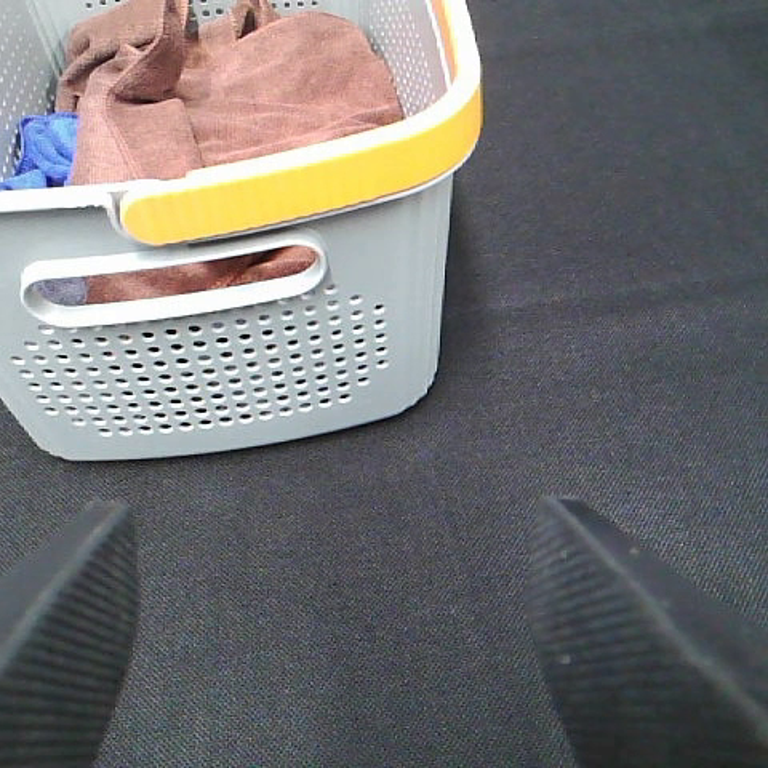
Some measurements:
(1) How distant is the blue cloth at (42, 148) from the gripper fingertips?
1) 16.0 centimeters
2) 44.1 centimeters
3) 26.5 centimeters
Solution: 2)
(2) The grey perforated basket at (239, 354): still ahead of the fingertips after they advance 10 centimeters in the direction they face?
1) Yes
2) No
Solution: 1)
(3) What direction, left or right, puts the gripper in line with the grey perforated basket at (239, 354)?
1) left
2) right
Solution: 1)
